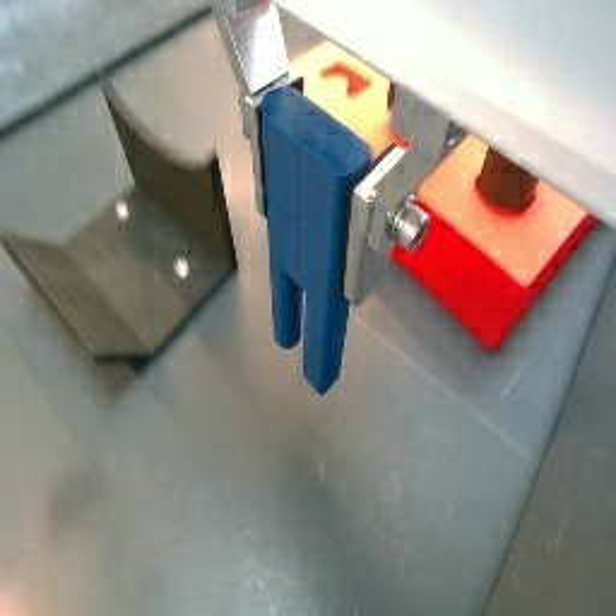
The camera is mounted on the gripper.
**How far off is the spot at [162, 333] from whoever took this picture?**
about 0.245 m

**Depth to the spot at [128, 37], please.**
about 0.439 m

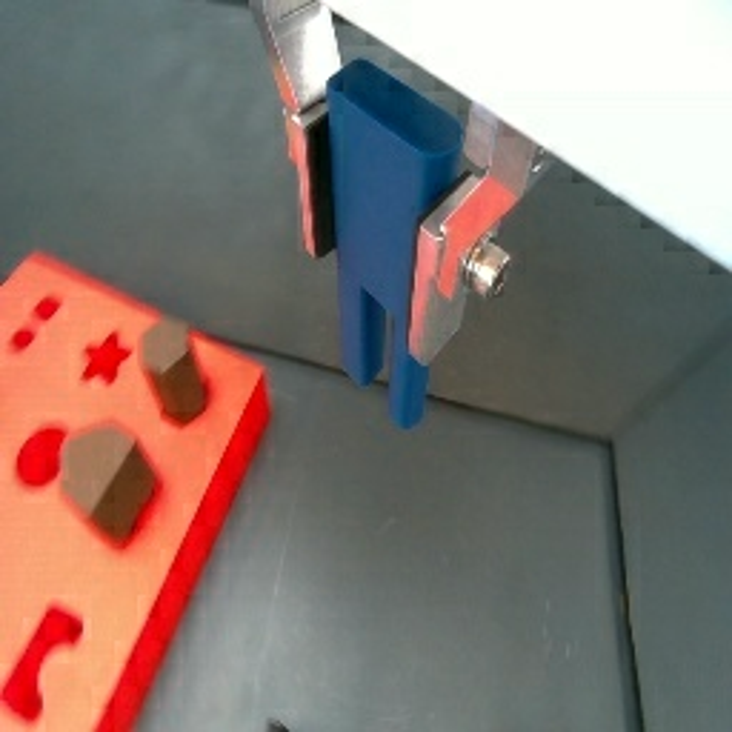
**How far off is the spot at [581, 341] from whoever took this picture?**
about 0.360 m

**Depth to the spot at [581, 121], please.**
about 0.071 m

